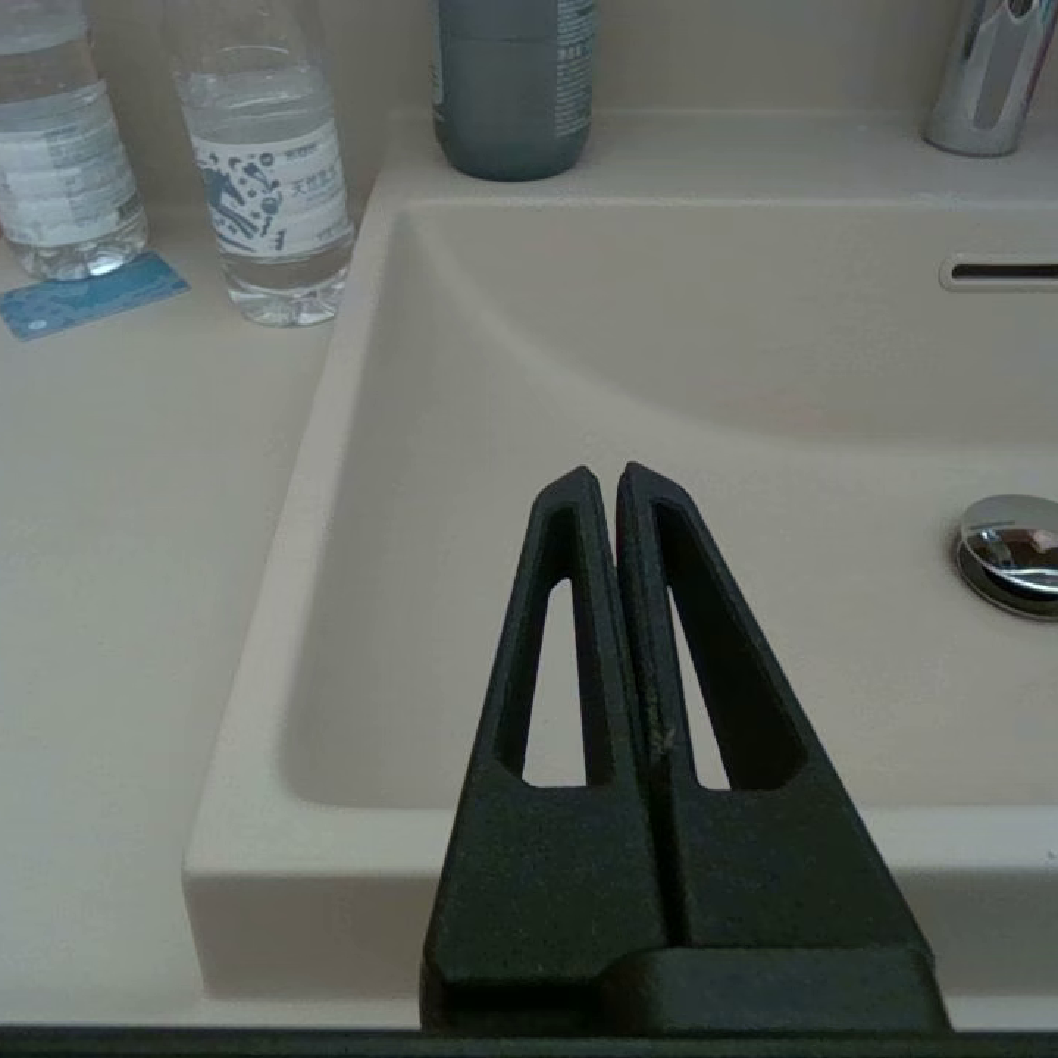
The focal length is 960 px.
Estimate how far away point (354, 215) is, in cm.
46.9
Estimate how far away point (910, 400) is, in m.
0.466
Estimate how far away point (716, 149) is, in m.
0.468
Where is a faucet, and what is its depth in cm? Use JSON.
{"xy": [974, 130], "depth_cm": 45.4}
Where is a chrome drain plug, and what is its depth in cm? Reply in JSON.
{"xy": [1033, 556], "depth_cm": 40.8}
